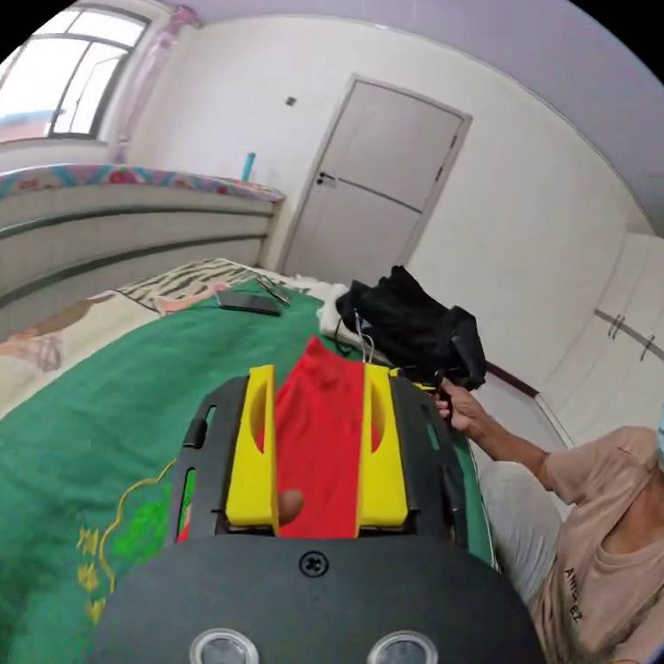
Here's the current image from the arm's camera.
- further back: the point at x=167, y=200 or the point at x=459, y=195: the point at x=459, y=195
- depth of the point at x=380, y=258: 2.21 meters
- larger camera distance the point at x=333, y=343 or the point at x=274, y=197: the point at x=274, y=197
